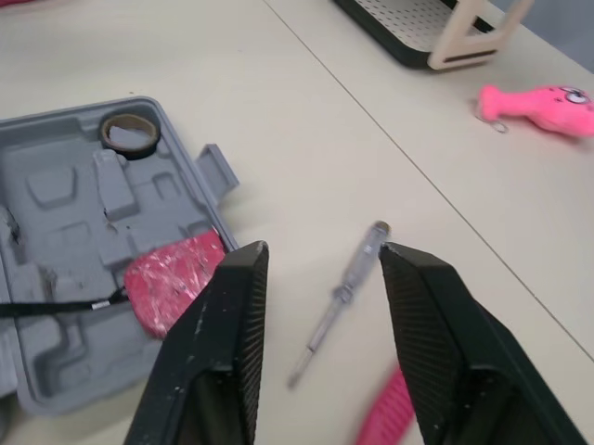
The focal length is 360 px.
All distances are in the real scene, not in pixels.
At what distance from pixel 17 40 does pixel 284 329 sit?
0.347 metres

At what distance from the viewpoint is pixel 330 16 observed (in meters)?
0.450

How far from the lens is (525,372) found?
2.31 inches

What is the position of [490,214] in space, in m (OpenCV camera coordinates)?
(0.164, -0.008, 0.303)

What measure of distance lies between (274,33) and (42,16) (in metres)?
0.228

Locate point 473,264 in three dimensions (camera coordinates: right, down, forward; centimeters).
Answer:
(13.4, 3.1, 27.2)

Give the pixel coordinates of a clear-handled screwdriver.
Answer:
(344, 283)

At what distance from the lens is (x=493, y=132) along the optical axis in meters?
0.369

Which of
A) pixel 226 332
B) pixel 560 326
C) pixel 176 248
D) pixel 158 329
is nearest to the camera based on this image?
pixel 226 332

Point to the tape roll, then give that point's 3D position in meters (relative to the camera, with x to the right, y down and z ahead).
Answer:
(130, 150), at (-0.116, -0.051, 0.252)

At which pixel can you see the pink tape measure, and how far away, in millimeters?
(177,279), 201 millimeters

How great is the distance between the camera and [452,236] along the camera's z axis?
284 millimetres

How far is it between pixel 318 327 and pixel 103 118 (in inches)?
8.40

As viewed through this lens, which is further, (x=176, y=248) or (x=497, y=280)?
(x=497, y=280)

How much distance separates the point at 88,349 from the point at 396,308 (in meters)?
0.171

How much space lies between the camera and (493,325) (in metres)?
0.063

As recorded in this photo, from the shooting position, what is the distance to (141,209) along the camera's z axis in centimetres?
23.7

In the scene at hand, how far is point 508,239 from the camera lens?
0.954 ft

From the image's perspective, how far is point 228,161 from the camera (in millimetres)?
286

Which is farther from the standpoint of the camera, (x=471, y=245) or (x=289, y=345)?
(x=471, y=245)
